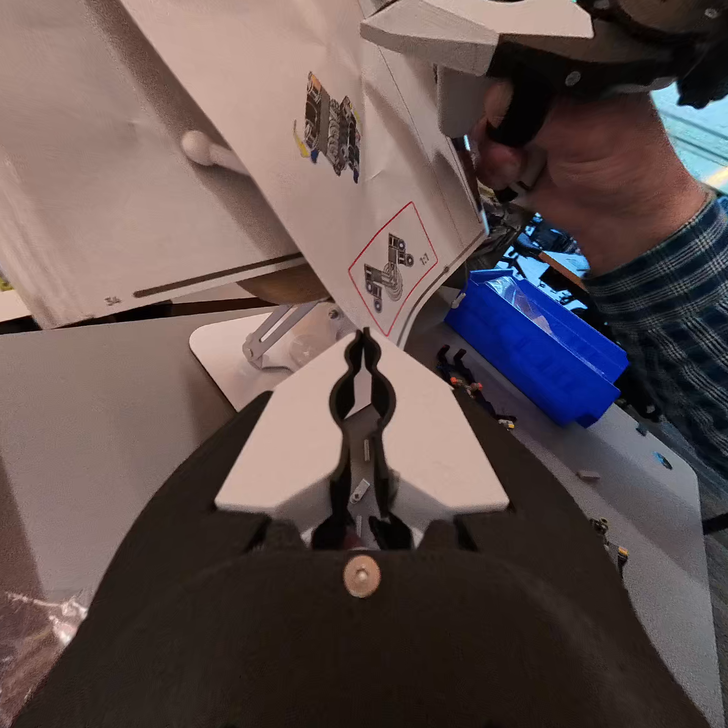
### Calculate the distance from the surface at (x=149, y=228) to the surface at (x=380, y=201). Give it in cm.
About 11 cm.

### Determine the distance from the surface at (x=239, y=380) to the surface at (x=219, y=387). Give it in cm.
About 2 cm.

### Please tell me the depth of the surface at (x=380, y=201) as seen from the camera. Give it in cm.
16 cm from the camera.

### Camera distance of the surface at (x=239, y=380), in cm?
Somewhere near 30 cm.

### Which of these two is further from the camera: the surface at (x=67, y=388), the surface at (x=149, y=228)?
The surface at (x=67, y=388) is deeper.

### distance from camera to the surface at (x=481, y=387), in cm?
44 cm, roughly.

### Depth to the surface at (x=219, y=387), please. Give it in cm.
Around 28 cm.

### What distance separates the surface at (x=314, y=388) from the surface at (x=481, y=387), in cm?
My estimate is 39 cm.

